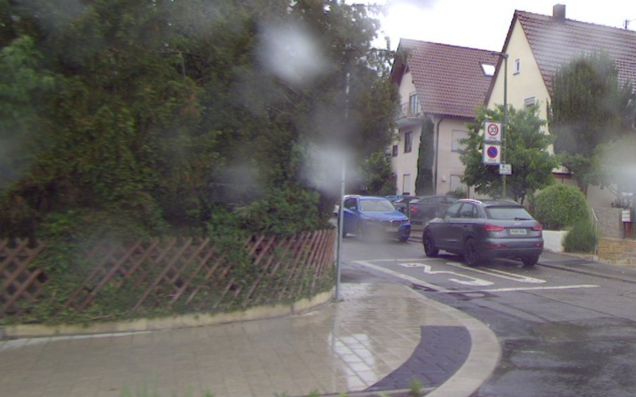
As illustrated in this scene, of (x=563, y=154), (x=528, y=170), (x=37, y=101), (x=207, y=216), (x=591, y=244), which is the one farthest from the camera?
(x=563, y=154)

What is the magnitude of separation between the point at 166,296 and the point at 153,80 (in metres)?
2.18

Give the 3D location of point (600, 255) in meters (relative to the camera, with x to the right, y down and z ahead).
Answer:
(7.69, 1.52, 17.40)

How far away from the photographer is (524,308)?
591 inches

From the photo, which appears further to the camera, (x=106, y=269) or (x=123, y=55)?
(x=123, y=55)

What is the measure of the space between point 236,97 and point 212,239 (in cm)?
166

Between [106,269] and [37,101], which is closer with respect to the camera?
[37,101]

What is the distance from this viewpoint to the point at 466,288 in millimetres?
10900

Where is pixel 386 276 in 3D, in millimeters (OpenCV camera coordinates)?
(1182, 1276, 11325)

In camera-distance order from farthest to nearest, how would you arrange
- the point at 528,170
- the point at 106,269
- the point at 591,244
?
1. the point at 528,170
2. the point at 591,244
3. the point at 106,269

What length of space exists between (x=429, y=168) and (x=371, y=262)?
27430 millimetres

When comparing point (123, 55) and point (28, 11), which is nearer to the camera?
point (28, 11)

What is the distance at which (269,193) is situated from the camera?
7948 millimetres

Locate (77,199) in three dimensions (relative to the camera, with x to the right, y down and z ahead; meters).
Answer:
(-2.70, 0.01, 8.34)

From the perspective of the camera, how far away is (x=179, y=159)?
738 cm

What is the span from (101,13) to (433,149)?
36501mm

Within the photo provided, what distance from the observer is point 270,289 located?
8.06 meters

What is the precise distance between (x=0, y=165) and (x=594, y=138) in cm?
1984

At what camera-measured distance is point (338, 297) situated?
9.40m

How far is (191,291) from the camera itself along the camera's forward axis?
24.9 ft

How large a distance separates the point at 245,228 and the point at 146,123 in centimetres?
158

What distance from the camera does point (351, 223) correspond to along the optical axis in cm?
2528

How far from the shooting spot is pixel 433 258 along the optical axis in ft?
52.3
